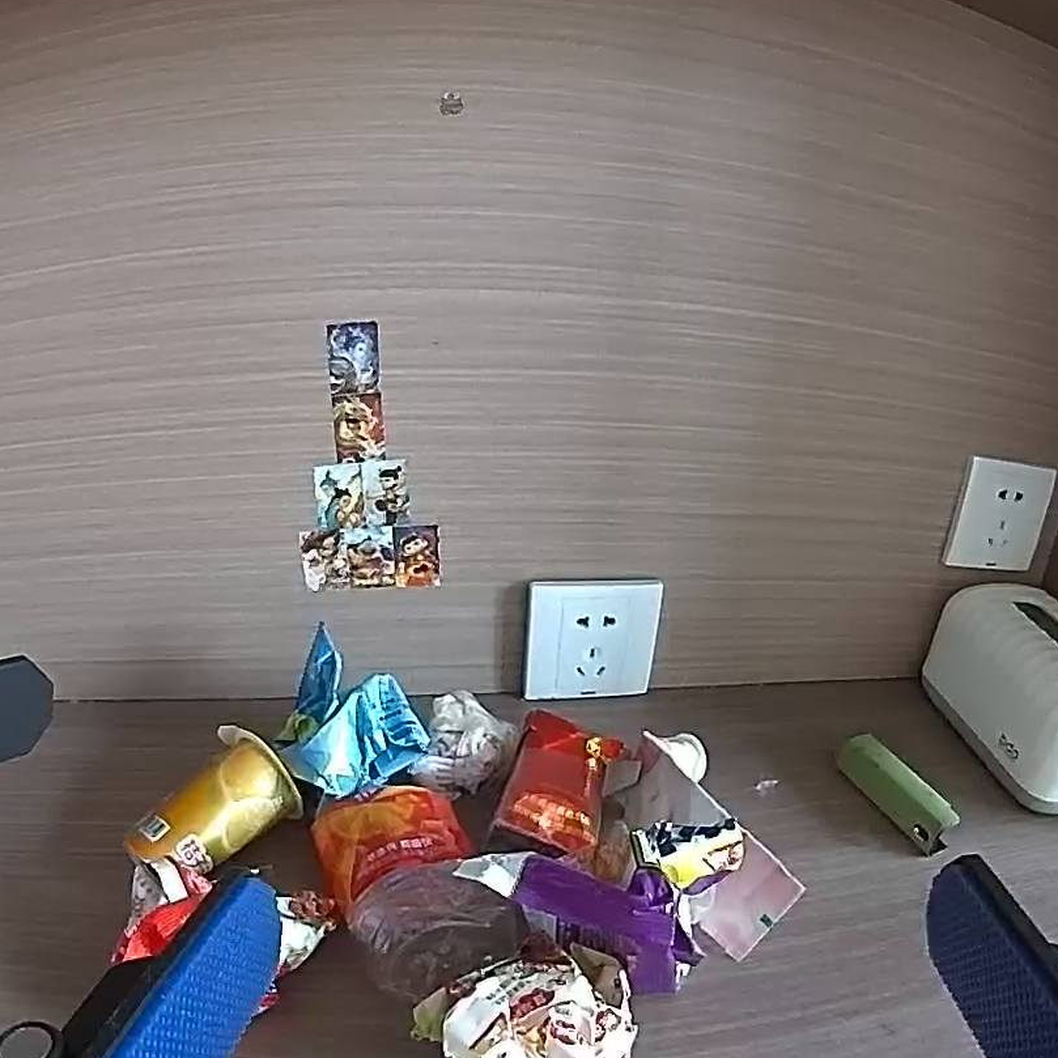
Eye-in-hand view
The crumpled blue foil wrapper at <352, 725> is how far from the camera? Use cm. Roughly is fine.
Approximately 40 cm.

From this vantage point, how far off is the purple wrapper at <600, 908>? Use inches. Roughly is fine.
Roughly 11 in from the viewpoint.

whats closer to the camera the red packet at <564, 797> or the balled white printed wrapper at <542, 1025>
the balled white printed wrapper

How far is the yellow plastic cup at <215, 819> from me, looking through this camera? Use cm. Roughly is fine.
The depth is 36 cm.

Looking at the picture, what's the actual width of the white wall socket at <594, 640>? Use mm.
I'd put it at 88 mm.

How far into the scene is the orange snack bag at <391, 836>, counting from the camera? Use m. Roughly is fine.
About 0.35 m from the camera.

